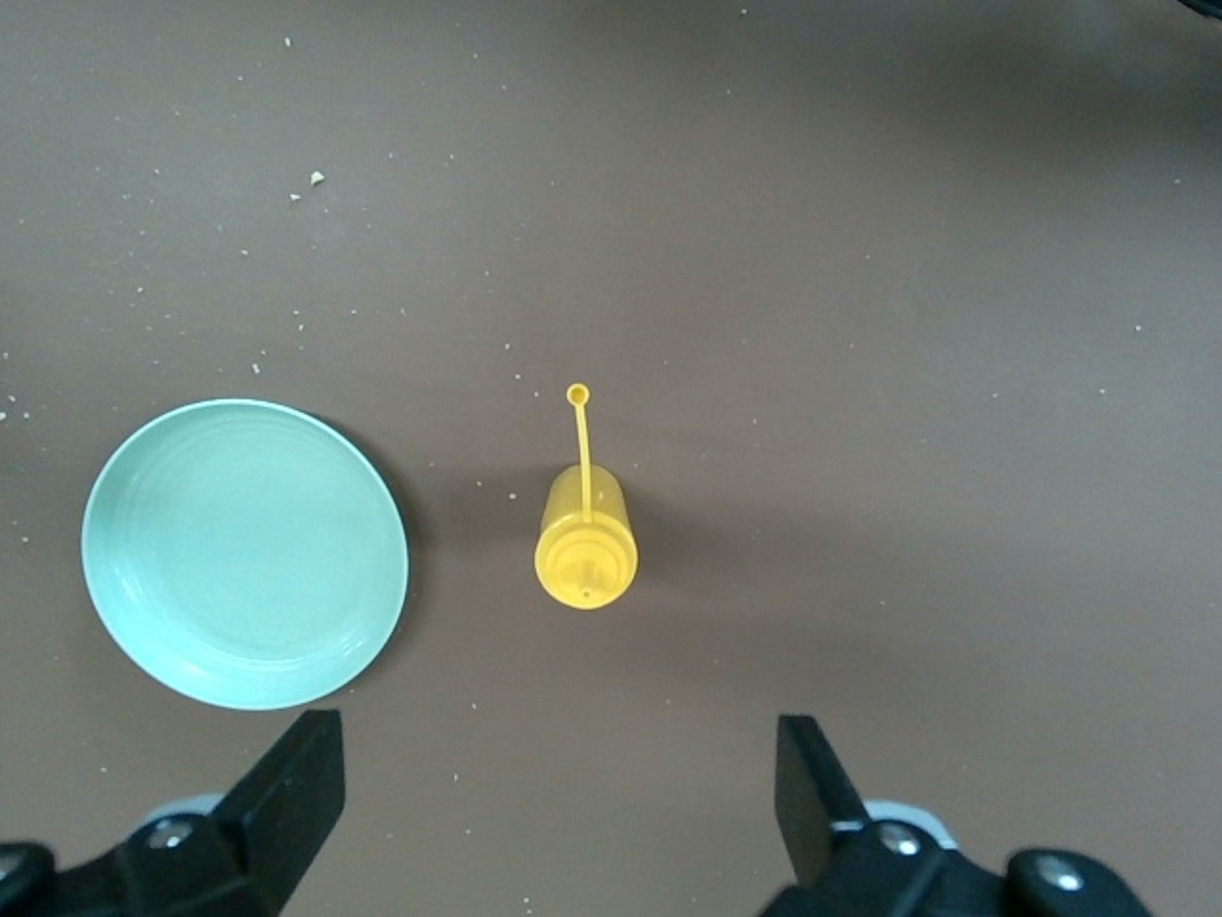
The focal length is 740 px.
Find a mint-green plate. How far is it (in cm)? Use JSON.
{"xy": [243, 543], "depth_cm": 47.3}
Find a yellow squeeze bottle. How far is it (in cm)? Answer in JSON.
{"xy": [587, 549], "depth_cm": 33.6}
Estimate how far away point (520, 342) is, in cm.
46.6
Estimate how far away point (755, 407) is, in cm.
47.9
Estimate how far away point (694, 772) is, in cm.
51.6
